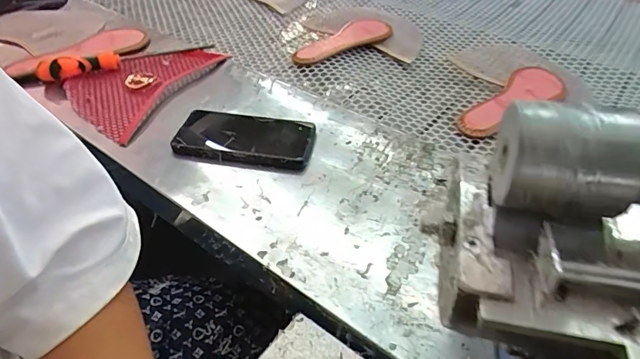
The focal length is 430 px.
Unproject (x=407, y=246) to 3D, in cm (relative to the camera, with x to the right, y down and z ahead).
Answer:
(8.4, 6.4, 41.2)

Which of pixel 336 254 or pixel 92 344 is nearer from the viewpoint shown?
pixel 92 344

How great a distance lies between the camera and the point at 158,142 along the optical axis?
20.71 inches

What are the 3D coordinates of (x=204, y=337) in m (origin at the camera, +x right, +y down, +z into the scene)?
(-0.131, 0.179, 0.487)

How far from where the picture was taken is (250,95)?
59.2cm

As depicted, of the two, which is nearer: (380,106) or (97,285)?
(97,285)

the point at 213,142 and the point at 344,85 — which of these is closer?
the point at 213,142

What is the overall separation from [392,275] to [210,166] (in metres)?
0.242

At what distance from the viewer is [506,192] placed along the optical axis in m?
0.161

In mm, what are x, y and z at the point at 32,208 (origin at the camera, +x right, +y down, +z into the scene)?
(-175, 18, 262)

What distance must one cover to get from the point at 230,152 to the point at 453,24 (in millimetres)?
559

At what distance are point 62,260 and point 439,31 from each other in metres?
0.759

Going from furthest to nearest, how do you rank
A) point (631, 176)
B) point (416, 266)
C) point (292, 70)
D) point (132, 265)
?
point (292, 70) → point (416, 266) → point (132, 265) → point (631, 176)

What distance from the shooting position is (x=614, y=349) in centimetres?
14.1

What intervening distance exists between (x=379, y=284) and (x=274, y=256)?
0.329 feet

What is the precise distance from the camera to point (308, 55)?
2.345 feet

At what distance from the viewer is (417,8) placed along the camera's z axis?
0.897 m

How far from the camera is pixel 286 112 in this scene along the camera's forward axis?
21.79 inches

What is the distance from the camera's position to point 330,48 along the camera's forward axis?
71.8cm

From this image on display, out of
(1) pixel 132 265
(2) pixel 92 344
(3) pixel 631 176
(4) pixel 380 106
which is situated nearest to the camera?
(3) pixel 631 176

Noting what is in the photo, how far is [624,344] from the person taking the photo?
0.458 feet

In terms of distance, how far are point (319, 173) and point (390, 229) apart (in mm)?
109

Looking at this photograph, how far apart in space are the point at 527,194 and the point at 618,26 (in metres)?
0.947
